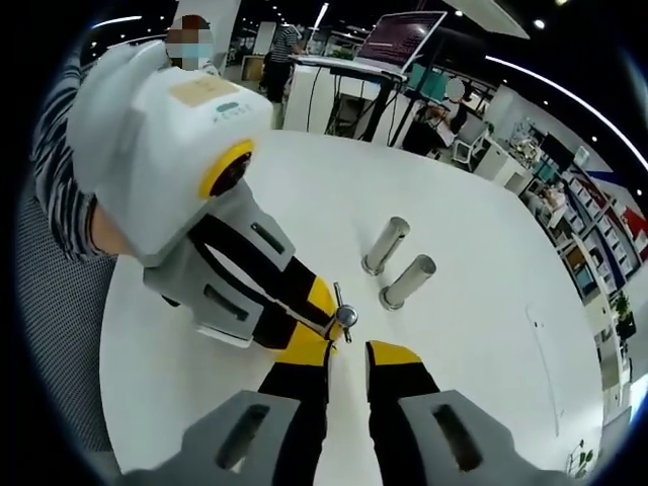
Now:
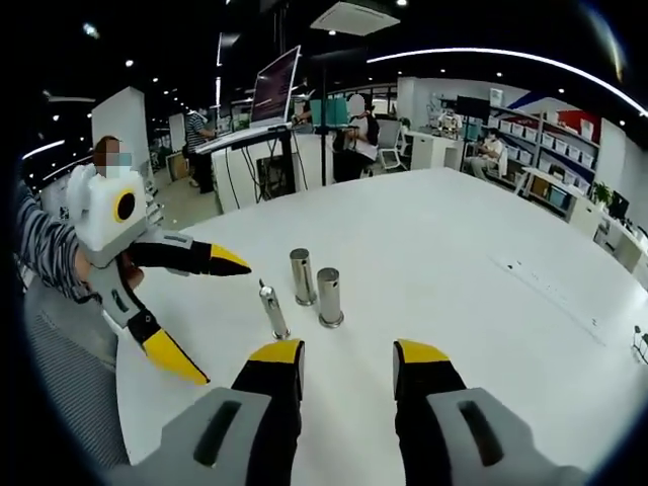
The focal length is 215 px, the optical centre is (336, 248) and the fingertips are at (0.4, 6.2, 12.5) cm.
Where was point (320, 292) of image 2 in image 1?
[405, 274]
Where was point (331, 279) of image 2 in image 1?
[427, 272]
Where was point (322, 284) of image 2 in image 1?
[415, 270]
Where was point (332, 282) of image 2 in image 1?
[427, 275]
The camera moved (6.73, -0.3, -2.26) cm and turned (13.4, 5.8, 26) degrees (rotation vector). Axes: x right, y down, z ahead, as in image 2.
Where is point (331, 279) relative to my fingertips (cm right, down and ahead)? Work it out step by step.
Same point in image 1: (427, 272)
Lens distortion: small
Without the rotation = (427, 272) rotated by (-13.4, -5.8, -26) degrees = (418, 283)
Disparity in x = 418 − 331 = 87 px
Pixels from centre = 418 − 336 = 82 px
Depth = (focal length × move right − pixels from centre × move ahead) / disparity = (215 × 6.73 − 82 × (-2.26)) / 87 = (1446.95 − (-185.32)) / 87 = 1632.27 / 87 = 18.8 cm
Right of the camera = (x − centre x) × depth / focal length = (331 − 336) × 18.8 / 215 = -0.4 cm
Down from the camera = (y − centre y) × depth / focal length = (279 − 248) × 18.8 / 215 = 2.7 cm
Offset = (right, down, depth) − fingertips = (-0.4, 2.7, 18.8) − (0.4, 6.2, 12.5) = (-0.8, -3.5, 6.3) cm
Is that point where the fingertips would close? no
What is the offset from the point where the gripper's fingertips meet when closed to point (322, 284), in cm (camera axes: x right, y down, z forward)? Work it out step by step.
Same point in image 1: (415, 270)
Lens distortion: small
Without the rotation = (415, 270) rotated by (-13.4, -5.8, -26) degrees = (407, 287)
Disparity in x = 407 − 322 = 85 px
Pixels from centre = 407 − 336 = 71 px
Depth = (focal length × move right − pixels from centre × move ahead) / disparity = (215 × 6.73 − 71 × (-2.26)) / 85 = (1446.95 − (-160.46)) / 85 = 1607.41 / 85 = 18.9 cm
Right of the camera = (x − centre x) × depth / focal length = (322 − 336) × 18.9 / 215 = -1.2 cm
Down from the camera = (y − centre y) × depth / focal length = (284 − 248) × 18.9 / 215 = 3.2 cm
Offset = (right, down, depth) − fingertips = (-1.2, 3.2, 18.9) − (0.4, 6.2, 12.5) = (-1.6, -3.0, 6.4) cm
Is that point where the fingertips would close? no
